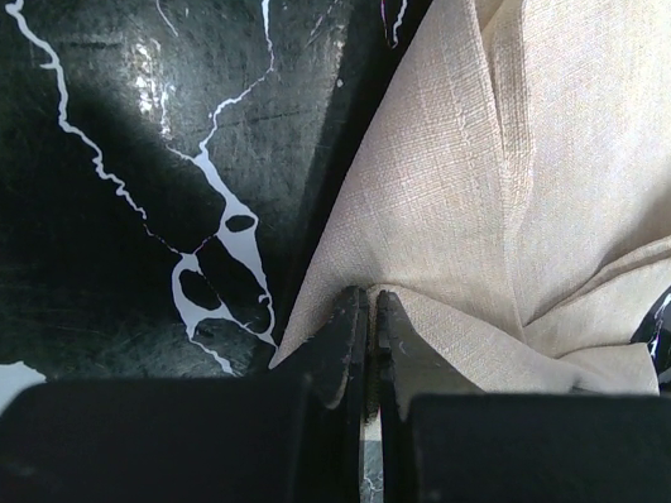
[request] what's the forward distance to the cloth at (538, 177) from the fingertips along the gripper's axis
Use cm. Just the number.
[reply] 6.1
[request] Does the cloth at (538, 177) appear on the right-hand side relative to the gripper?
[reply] Yes.
